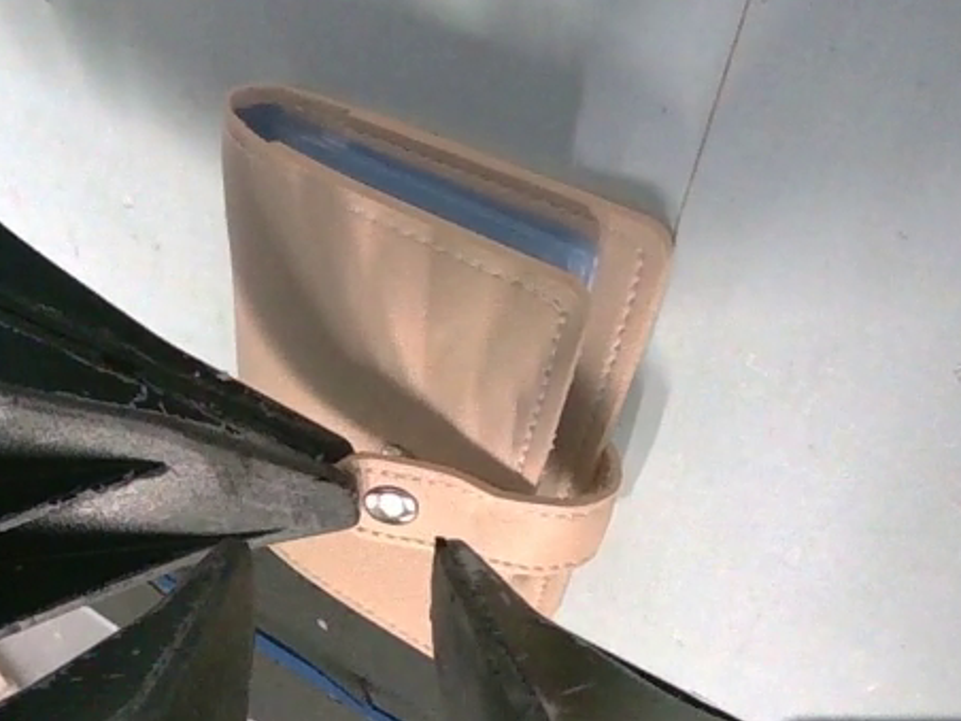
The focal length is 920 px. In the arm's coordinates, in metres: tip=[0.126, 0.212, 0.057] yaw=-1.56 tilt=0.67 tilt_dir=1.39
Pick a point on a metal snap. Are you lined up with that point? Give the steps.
Metal snap: at (392, 507)
Spot straight below the gripper: (414, 482)
Gap right in the image ≈ -0.002 m
Gap up in the image ≈ -0.006 m
Image right, in the arm's axes = (cos(yaw), sin(yaw)) = (cos(-1.56), sin(-1.56)) = (0.011, -1.000)
Image up, in the arm's axes = (-sin(yaw), cos(yaw)) = (1.000, 0.011)
Move = gap right × image right + gap up × image up = -0.002 × (0.011, -1.000) + (-0.006) × (1.000, 0.011) = (-0.006, 0.002) m
Goal = tip + move = (0.126, 0.212) + (-0.006, 0.002) = (0.120, 0.214) m
Distance to move = √((-0.006)² + 0.002²) = 0.006 m
Lined up (within 0.02 m)? 0.006 < 0.02, so yes
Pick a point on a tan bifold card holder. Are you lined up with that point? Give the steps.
Tan bifold card holder: at (447, 283)
Spot straight below the gripper: (414, 482)
Gap right in the image ≈ -0.003 m
Gap up in the image ≈ 0.034 m
Image right, in the arm's axes = (cos(yaw), sin(yaw)) = (cos(-1.56), sin(-1.56)) = (0.011, -1.000)
Image up, in the arm's axes = (-sin(yaw), cos(yaw)) = (1.000, 0.011)
Move = gap right × image right + gap up × image up = -0.003 × (0.011, -1.000) + 0.034 × (1.000, 0.011) = (0.034, 0.003) m
Goal = tip + move = (0.126, 0.212) + (0.034, 0.003) = (0.160, 0.215) m
Distance to move = √(0.034² + 0.003²) = 0.034 m
Lined up (within 0.02 m)? 0.034 ≥ 0.02, so no
